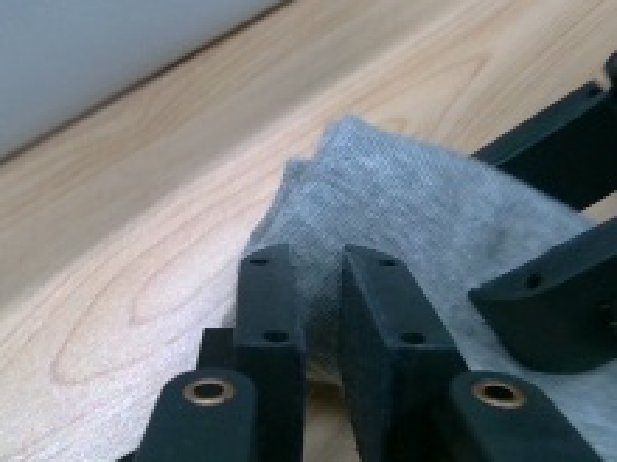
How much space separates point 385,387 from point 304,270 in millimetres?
32

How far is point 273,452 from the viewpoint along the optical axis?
75 mm

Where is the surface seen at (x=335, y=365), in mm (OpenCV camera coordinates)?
(4, 23, 105)

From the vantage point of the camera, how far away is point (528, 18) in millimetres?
241

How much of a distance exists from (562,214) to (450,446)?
0.067m

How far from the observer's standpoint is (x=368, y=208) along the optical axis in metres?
0.100

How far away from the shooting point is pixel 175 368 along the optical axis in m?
0.131

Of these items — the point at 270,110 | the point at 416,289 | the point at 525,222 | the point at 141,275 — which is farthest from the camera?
the point at 270,110

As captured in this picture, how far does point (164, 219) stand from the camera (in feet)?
0.522

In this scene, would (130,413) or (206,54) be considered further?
(206,54)

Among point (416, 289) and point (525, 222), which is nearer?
point (416, 289)

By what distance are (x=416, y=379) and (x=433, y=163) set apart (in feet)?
0.157

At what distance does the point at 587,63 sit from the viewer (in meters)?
0.223

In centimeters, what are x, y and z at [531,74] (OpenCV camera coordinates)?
(7.5, -5.3, 21.6)

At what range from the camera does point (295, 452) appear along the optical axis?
0.245ft

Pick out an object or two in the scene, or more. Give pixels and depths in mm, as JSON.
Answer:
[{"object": "grey cloth", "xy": [422, 208], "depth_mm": 103}]

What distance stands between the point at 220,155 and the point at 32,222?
0.055 metres

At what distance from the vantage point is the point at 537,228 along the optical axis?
0.118 metres
